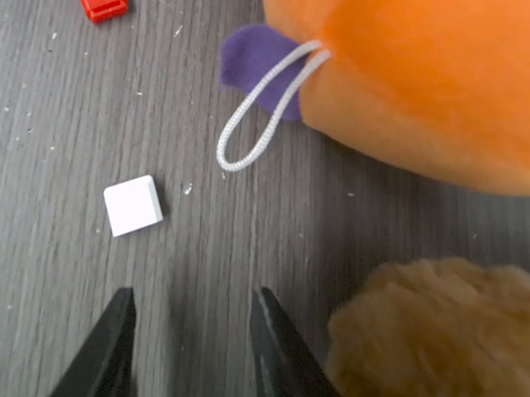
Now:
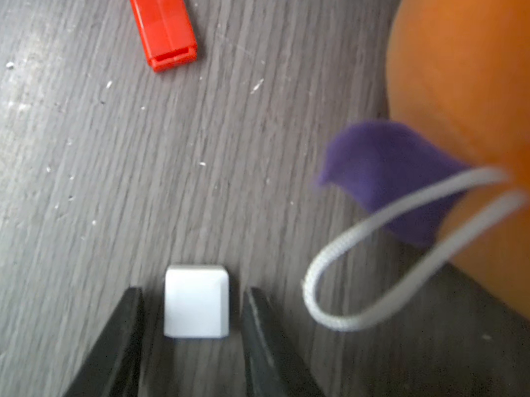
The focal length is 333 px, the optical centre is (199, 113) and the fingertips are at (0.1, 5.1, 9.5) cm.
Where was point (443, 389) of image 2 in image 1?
[325, 234]
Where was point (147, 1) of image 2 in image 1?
out of view
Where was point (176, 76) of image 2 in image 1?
[112, 26]
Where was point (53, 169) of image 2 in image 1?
[11, 108]
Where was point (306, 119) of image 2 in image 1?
[218, 54]
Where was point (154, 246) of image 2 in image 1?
[105, 160]
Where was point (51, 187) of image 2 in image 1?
[10, 124]
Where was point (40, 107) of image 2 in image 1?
out of view
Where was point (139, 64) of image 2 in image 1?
[79, 18]
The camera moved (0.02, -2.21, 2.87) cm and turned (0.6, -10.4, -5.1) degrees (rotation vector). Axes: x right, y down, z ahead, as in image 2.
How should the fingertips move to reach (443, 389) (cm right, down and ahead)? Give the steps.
In image 1: (325, 234)
Lens distortion: small
Without the rotation = (325, 234) rotated by (-0.6, 10.4, 5.1) degrees = (388, 264)
Disparity in y = 264 − 389 = -125 px
Pixels from centre = 264 − 113 = 151 px
Depth = (focal length × move down − pixels from centre × move ahead) ÷ disparity = (333 × (-2.21) − 151 × 2.87) ÷ (-125) = (-735.93 − 433.37) ÷ (-125) = -1169.3 ÷ (-125) = 9.4 cm
Right of the camera ≈ 6.9 cm
Down from the camera ≈ 7.3 cm
Offset = (right, down, depth) − fingertips = (6.9, 7.3, 9.4) − (0.1, 5.1, 9.5) = (6.8, 2.2, -0.1) cm
If I closed now, would that point be between the fingertips? no
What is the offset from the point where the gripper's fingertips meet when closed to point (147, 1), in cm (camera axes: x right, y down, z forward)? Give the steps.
In image 1: out of view, so can't triangulate
Estimated depth ≈ 10.8 cm
Right of the camera ≈ -1.7 cm
Down from the camera ≈ -3.4 cm
Offset = (right, down, depth) − fingertips = (-1.7, -3.4, 10.8) − (0.1, 5.1, 9.5) = (-1.8, -8.5, 1.3) cm
If I closed now, would that point be between the fingertips? no
